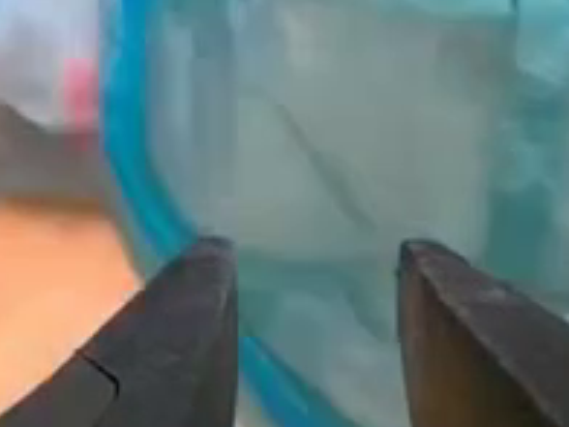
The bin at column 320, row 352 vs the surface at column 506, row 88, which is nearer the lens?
surface at column 506, row 88
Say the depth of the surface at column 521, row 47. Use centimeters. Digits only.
16.9
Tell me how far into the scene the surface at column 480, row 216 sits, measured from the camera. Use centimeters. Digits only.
18.2
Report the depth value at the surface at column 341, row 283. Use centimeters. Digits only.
20.1
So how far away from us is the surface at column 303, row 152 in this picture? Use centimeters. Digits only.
19.2
